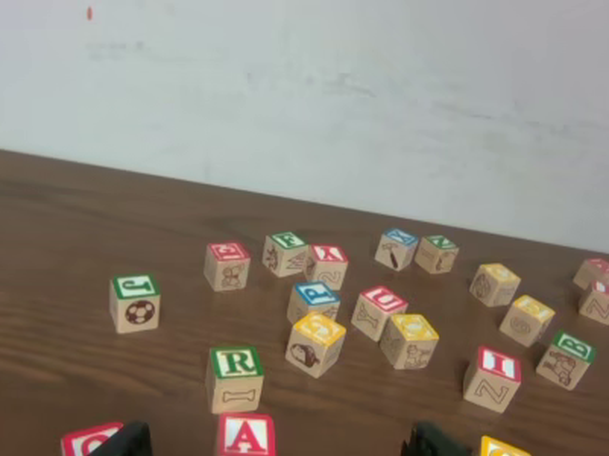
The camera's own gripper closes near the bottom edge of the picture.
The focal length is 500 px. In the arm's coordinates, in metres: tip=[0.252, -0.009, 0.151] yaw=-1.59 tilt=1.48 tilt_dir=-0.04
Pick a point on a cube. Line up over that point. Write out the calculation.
Cube: pixel (246, 453)
Where the gripper would land: below the picture
Gap right in the picture ~ 0.012 m
Gap up in the picture ~ 0.104 m
Picture right, in the arm's axes = (cos(yaw), sin(yaw)) = (cos(-1.59), sin(-1.59)) = (-0.019, -1.000)
Picture up, in the arm's axes = (-sin(yaw), cos(yaw)) = (1.000, -0.019)
Move = gap right * picture right + gap up * picture up = 0.012 * (-0.019, -1.000) + 0.104 * (1.000, -0.019) = (0.104, -0.014) m
Goal = tip + move = (0.252, -0.009) + (0.104, -0.014) = (0.356, -0.023) m
Length of the move = sqrt(0.104**2 + (-0.014)**2) = 0.105 m
Lined up already (within 0.02 m)? 0.105 >= 0.02, so no
